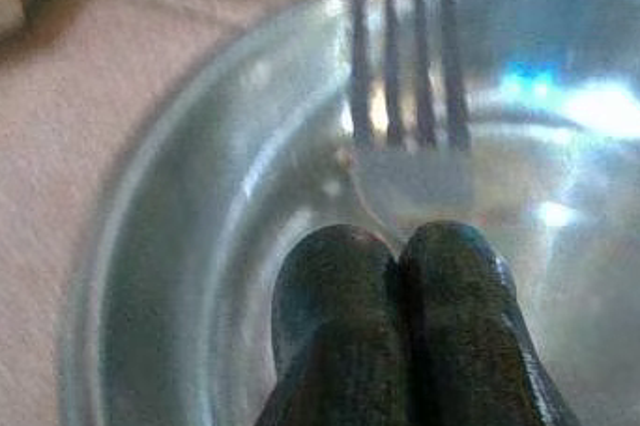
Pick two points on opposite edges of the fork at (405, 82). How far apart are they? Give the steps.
Actual size ≈ 2.5 cm
Opposite edges: (351, 85), (463, 79)
Size in the image = √((463 − 351)² + (85 − 79)²) = 112 px
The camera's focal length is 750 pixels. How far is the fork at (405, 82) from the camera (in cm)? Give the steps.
Depth = focal length × actual size ÷ size in the image = 750 × 2.5 ÷ 112 = 16.7 cm
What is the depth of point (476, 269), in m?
0.09
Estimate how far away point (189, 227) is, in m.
0.14
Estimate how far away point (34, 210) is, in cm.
15.7
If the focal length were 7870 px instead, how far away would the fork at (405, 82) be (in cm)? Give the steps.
Depth = focal length × actual size ÷ size in the image = 7870 × 2.5 ÷ 112 = 175.7 cm
